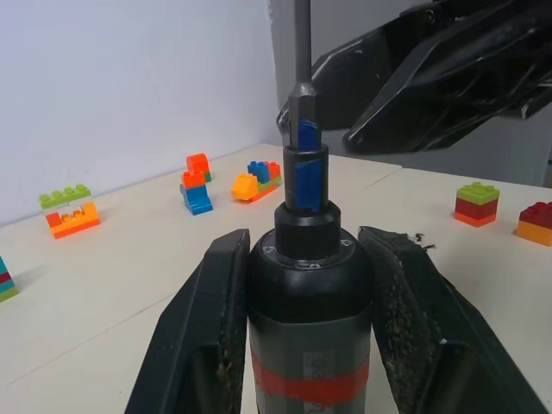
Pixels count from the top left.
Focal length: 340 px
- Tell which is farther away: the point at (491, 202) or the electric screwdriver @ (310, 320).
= point at (491, 202)
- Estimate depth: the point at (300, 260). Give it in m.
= 0.080
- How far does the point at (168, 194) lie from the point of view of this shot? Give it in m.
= 0.569
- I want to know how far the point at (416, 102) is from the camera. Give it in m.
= 0.084
